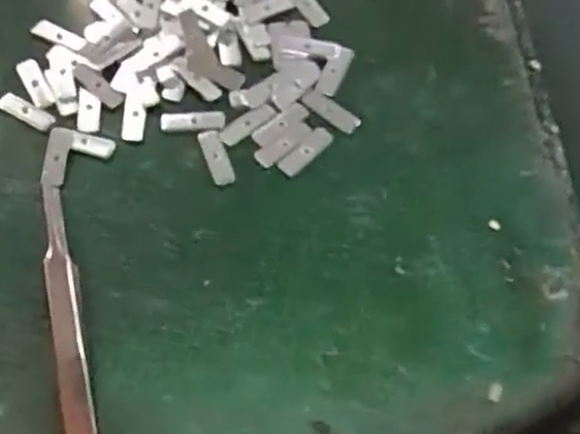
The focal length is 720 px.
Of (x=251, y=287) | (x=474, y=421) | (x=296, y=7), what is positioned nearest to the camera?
(x=474, y=421)

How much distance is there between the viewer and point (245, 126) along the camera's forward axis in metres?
0.291

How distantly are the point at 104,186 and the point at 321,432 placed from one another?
126mm

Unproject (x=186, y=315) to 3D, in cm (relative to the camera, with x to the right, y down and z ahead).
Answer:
(-3.7, 3.6, 25.5)

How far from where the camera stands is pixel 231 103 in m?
0.296

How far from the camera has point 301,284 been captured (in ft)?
0.854

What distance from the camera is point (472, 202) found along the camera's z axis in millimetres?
273

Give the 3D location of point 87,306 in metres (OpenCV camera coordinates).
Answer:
(-0.073, 0.032, 0.255)

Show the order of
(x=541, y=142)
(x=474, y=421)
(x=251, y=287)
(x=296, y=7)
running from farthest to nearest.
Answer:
(x=296, y=7) → (x=541, y=142) → (x=251, y=287) → (x=474, y=421)

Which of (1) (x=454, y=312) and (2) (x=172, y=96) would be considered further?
(2) (x=172, y=96)

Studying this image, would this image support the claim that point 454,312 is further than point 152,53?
No

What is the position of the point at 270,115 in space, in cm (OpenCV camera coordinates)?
(-0.8, -4.0, 29.3)

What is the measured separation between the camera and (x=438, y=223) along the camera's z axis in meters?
0.271

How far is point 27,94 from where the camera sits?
0.986ft

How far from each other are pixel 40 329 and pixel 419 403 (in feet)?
0.452

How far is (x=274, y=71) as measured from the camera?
0.997 ft

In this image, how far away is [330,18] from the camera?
0.314 m

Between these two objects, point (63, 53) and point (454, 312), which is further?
point (63, 53)

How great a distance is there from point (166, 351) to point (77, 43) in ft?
0.474

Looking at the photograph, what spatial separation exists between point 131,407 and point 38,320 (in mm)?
51

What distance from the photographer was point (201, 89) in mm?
301

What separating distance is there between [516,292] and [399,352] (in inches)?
1.90

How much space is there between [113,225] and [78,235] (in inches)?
0.51
